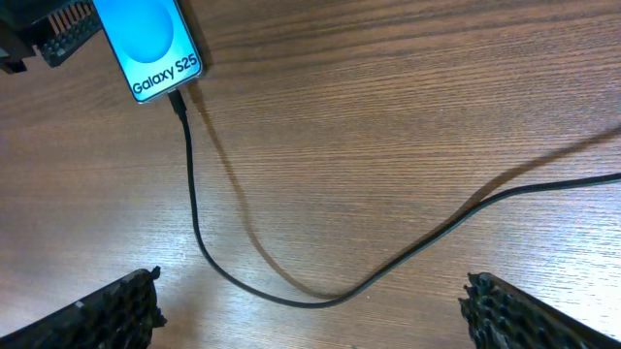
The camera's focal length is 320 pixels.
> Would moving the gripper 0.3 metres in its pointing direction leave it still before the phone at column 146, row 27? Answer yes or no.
no
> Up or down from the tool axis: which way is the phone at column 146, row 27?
up
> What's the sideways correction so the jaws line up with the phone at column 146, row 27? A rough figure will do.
13 centimetres left
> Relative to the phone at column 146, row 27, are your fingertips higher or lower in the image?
lower
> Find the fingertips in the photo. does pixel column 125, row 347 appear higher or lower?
lower
